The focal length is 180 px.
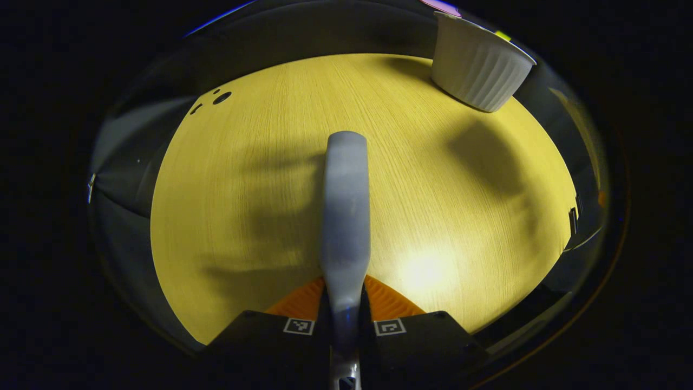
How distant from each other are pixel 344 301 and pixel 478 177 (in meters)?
0.219

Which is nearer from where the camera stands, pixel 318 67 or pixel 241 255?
pixel 241 255

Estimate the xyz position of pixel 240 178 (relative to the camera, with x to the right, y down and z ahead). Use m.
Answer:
(-0.128, -0.027, 0.183)

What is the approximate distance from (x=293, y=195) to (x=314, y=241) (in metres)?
0.058

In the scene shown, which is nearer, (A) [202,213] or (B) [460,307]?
(B) [460,307]

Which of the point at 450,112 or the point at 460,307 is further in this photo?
the point at 450,112

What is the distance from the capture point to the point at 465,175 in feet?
0.580

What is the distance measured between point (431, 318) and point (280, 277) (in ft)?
0.445

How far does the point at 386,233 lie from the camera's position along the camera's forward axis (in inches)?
6.18

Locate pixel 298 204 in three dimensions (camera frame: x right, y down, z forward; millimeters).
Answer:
(-48, 7, 169)

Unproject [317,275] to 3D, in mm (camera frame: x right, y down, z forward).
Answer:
(-26, 82, 145)

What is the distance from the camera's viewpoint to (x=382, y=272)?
0.474ft

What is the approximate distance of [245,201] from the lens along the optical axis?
0.173 meters

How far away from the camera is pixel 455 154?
0.187 m

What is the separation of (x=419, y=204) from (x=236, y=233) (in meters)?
0.198

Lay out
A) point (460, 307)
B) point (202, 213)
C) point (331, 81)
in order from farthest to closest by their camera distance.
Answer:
point (331, 81), point (202, 213), point (460, 307)

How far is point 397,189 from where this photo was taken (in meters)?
0.172

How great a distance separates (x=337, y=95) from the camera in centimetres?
22.9

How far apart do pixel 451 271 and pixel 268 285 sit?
185 mm

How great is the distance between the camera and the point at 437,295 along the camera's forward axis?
13.1 centimetres

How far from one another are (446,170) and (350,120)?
0.466 feet

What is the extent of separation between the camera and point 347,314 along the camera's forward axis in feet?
0.304

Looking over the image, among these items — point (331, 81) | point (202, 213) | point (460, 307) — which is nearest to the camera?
point (460, 307)
